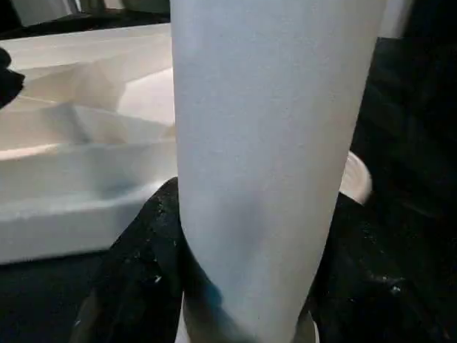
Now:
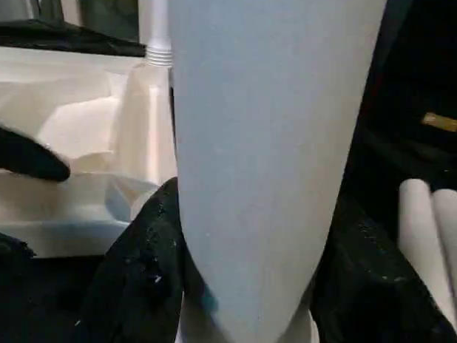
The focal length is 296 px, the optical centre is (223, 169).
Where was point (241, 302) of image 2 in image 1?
moved
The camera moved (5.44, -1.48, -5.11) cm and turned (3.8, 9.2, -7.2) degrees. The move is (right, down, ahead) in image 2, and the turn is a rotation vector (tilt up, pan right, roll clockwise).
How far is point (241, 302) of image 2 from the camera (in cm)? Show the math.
In image 1: it moved, so can't triangulate
Estimated depth ≈ 7.3 cm
